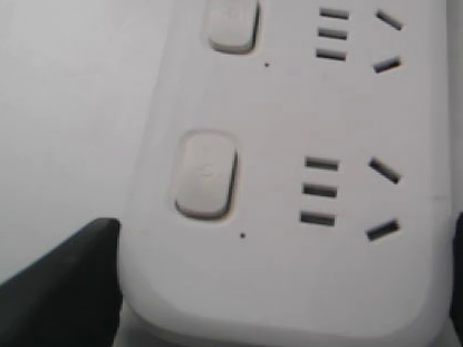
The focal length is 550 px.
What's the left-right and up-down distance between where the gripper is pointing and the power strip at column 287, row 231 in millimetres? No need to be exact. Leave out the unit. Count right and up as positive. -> 0, 13
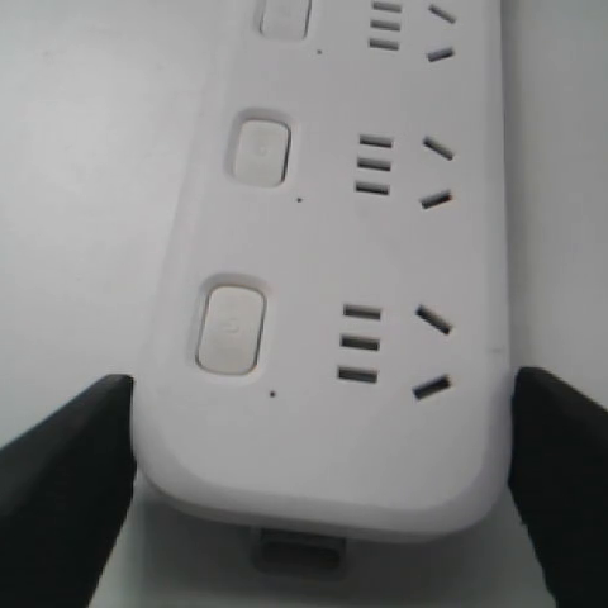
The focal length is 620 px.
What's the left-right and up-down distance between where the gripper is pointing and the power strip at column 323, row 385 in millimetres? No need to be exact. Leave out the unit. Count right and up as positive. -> 0, 13
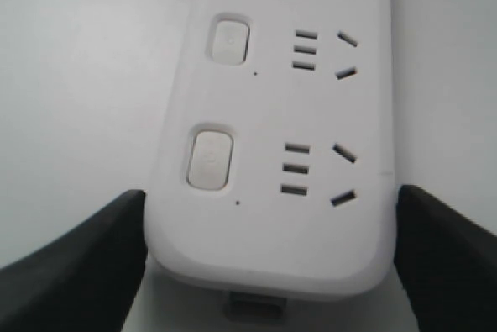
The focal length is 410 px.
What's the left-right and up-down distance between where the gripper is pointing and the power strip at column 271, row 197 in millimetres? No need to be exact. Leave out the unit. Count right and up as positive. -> 0, 13
